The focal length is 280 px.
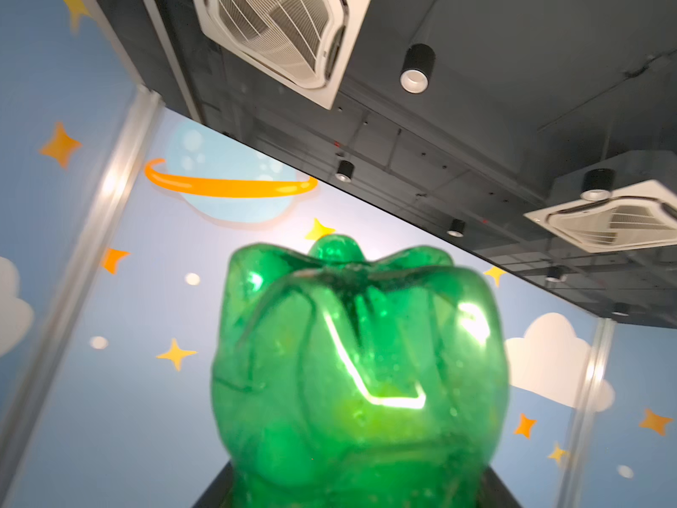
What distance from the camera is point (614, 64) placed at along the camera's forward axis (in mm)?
1583

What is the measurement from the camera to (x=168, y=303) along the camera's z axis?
477 mm

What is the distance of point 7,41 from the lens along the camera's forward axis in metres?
0.31

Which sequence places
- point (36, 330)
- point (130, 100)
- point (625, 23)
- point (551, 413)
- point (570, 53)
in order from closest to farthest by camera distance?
point (36, 330) → point (130, 100) → point (551, 413) → point (625, 23) → point (570, 53)

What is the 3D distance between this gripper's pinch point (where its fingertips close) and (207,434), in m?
0.51

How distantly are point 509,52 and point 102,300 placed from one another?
2.22m

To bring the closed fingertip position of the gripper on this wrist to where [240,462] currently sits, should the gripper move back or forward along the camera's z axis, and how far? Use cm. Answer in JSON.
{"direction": "back", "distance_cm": 2.5}

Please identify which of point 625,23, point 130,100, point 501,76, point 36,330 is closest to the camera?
point 36,330

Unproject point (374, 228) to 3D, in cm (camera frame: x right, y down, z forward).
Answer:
(7.5, -4.4, 59.0)

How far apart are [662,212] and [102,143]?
263.0cm

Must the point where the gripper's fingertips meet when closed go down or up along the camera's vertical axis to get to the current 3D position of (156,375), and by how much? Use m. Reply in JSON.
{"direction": "down", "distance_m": 0.129}

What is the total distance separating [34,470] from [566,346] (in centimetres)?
111.2

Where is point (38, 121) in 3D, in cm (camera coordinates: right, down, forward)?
(-34.6, -14.3, 35.6)

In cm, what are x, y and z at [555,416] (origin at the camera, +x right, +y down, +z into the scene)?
(57.5, 40.0, 69.6)

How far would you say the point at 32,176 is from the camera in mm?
364

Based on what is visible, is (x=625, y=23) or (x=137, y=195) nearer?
(x=137, y=195)

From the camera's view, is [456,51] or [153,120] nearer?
[153,120]

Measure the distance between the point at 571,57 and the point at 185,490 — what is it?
240.6 centimetres

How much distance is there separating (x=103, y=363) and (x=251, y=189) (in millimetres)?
350

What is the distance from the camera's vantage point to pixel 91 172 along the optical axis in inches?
17.62

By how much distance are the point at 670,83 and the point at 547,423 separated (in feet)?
6.43

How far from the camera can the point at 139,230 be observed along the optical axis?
0.48 meters

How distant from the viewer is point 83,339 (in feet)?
1.45

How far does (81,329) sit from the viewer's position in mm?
443

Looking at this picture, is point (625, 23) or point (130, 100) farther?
point (625, 23)

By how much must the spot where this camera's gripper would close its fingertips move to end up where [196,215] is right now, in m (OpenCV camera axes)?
(-0.244, -0.117, 0.412)

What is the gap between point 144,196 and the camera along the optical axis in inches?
19.04
